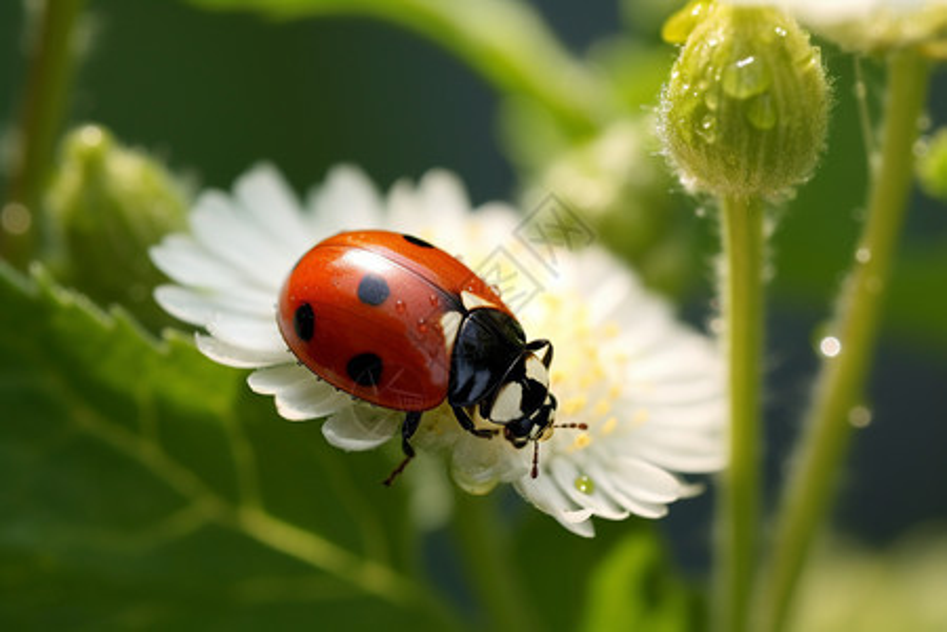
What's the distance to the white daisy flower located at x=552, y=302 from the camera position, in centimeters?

6.7 centimeters.

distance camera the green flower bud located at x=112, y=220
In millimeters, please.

63 millimeters.

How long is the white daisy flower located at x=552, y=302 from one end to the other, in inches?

0.6 inches.

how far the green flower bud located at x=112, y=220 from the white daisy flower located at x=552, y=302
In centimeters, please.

1.2 centimeters.

